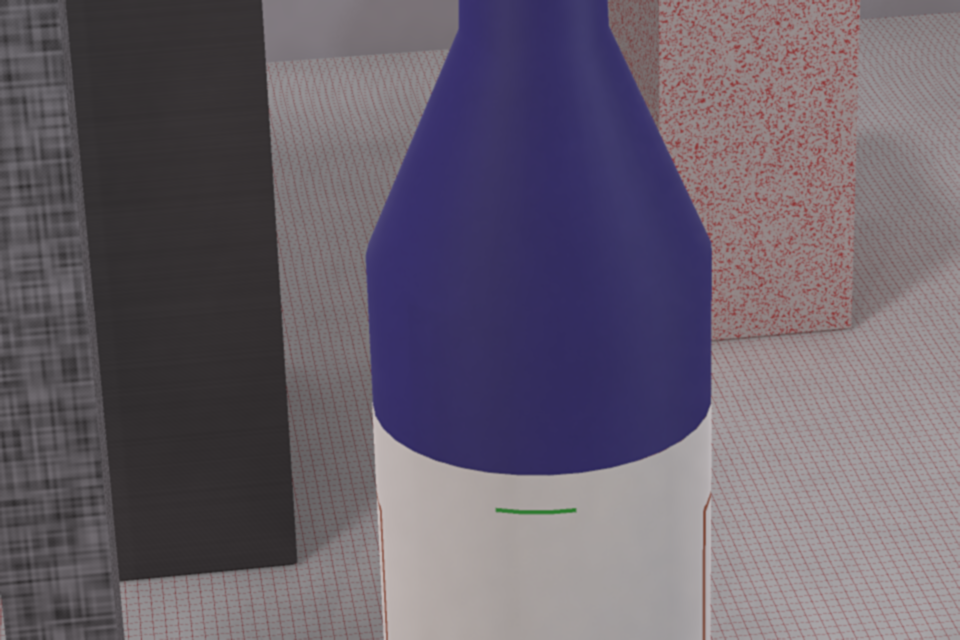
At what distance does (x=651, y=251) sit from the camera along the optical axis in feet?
2.011

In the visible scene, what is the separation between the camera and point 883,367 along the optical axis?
2.848 meters

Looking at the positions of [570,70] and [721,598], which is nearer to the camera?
[570,70]

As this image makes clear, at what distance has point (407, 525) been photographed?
64.3 cm

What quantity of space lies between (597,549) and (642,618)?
0.075 feet

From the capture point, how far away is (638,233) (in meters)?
0.611

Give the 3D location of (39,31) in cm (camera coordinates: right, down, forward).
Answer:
(-25.1, -16.5, 166.4)

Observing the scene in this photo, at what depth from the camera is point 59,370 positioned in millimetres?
1754

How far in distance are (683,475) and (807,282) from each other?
89.64 inches

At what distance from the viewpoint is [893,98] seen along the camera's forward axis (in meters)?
3.515

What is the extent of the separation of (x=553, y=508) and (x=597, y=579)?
21 millimetres

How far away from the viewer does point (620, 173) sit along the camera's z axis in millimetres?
610

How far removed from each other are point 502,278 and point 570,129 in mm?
34

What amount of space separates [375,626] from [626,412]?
72.10 inches

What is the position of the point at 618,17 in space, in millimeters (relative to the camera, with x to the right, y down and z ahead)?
(141, -309, 2977)

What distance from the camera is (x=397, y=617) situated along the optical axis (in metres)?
0.659

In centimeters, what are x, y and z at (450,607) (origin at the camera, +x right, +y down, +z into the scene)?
(-0.6, 6.3, 64.1)

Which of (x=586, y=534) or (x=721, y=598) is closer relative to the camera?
(x=586, y=534)

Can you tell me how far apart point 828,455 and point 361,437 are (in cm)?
43.7

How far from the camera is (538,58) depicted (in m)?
0.603
